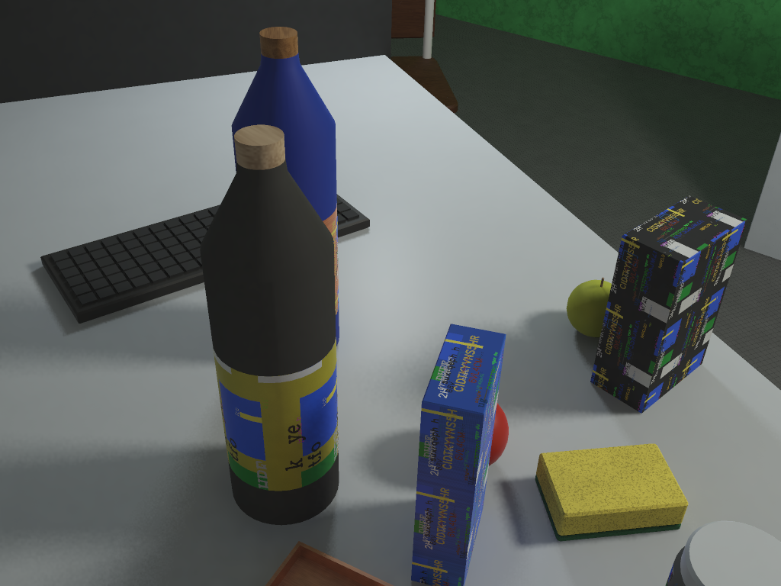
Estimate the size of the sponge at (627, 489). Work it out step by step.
Real size ~ 10.6 cm
Opposite edges: (542, 498), (677, 484)
Size in pixels = sqrt((677 - 542)**2 + (498 - 484)**2) = 136 px
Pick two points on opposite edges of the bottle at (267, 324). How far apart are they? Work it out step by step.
Real size ~ 8.4 cm
Opposite edges: (210, 326), (335, 323)
Size in pixels = sqrt((335 - 210)**2 + (326 - 323)**2) = 125 px
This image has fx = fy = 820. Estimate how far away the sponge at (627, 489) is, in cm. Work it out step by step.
Distance = focal length * real size / size in pixels = 820 * 10.6 / 136 = 63.9 cm
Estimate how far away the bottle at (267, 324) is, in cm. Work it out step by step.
Distance = focal length * real size / size in pixels = 820 * 8.4 / 125 = 55.1 cm
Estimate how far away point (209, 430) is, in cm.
72.6
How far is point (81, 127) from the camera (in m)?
1.23
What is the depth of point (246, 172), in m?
0.50
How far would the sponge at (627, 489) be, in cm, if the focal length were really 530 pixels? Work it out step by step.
Distance = focal length * real size / size in pixels = 530 * 10.6 / 136 = 41.3 cm
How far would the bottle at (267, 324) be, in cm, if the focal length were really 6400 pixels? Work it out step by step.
Distance = focal length * real size / size in pixels = 6400 * 8.4 / 125 = 430.1 cm
